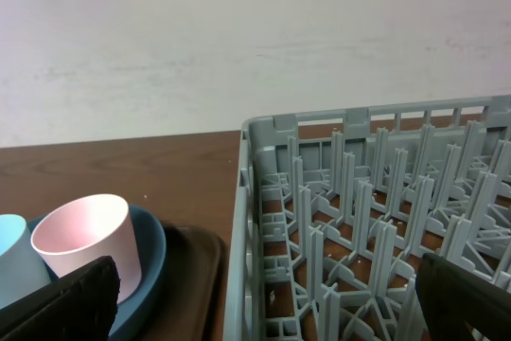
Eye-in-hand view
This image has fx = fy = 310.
How far is the fingertip position from the plate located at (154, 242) (cm)? A rough figure will do.
Answer:
24
Forward gap along the tool axis between gripper tips and the light-blue cup (cm)? A rough figure will do.
Answer:
10
so is the light-blue cup left of the tool tip or what
Write 1 for yes and 0 for no.
Answer:
1
